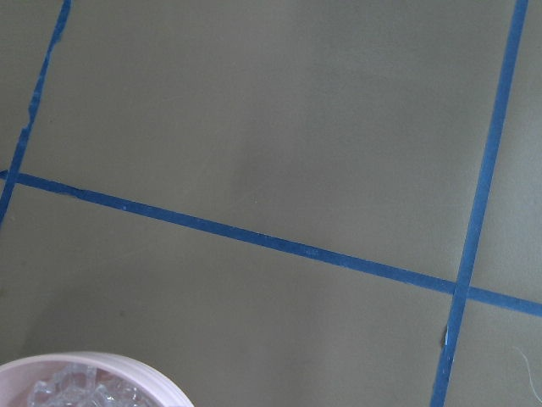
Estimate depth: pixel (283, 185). 13.0 inches.
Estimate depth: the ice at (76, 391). 11.5 inches.
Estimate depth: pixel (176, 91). 13.7 inches.
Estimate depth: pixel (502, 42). 12.8 inches.
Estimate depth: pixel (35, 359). 9.3 inches.
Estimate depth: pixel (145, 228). 13.3 inches.
